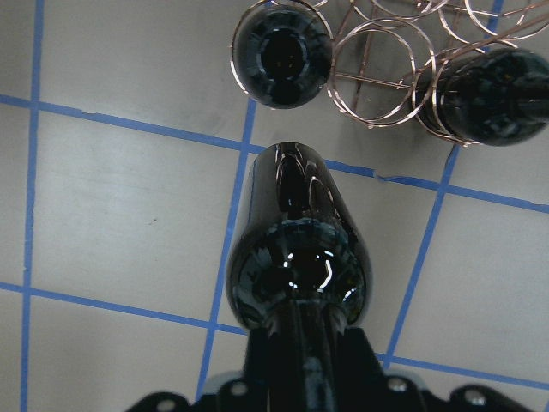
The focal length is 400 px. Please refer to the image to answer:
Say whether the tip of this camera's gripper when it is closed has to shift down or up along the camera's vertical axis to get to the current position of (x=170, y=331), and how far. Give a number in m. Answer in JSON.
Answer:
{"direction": "down", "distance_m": 0.110}

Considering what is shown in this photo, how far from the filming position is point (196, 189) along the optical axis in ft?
1.555

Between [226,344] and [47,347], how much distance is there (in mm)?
245

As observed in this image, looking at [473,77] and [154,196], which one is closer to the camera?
[473,77]

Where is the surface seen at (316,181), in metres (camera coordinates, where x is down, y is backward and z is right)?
(-0.012, -0.223, 0.021)

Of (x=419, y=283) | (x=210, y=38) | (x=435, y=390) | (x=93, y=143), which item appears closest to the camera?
(x=210, y=38)

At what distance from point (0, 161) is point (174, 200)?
211 millimetres

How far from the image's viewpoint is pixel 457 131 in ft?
1.064

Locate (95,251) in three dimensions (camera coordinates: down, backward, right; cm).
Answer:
(6.1, -49.8, -23.1)

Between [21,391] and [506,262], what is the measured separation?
680 mm

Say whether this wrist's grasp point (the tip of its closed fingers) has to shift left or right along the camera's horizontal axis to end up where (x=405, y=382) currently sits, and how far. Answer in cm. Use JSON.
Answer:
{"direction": "right", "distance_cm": 2.5}

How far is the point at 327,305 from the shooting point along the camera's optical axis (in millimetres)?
145

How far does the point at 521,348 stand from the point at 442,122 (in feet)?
1.206

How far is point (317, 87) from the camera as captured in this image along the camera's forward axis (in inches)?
11.38

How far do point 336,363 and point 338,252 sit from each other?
5.1cm

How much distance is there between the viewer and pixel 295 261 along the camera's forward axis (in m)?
0.159

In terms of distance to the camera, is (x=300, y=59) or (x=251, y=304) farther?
(x=300, y=59)

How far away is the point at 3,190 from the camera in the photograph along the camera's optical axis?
0.479m

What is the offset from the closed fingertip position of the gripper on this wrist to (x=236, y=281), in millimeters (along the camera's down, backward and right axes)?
(-26, -12, -30)

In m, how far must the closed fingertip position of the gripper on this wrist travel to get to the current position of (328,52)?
0.211

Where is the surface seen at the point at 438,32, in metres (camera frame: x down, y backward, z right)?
(-0.183, -0.423, 0.171)

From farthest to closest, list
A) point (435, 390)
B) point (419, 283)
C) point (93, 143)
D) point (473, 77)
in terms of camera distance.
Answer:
1. point (435, 390)
2. point (419, 283)
3. point (93, 143)
4. point (473, 77)

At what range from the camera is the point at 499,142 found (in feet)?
0.967

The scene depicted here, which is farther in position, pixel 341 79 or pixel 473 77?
pixel 341 79

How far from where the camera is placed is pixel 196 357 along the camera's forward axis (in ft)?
1.757

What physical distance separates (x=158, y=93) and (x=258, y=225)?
328 millimetres

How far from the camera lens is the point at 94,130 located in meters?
0.458
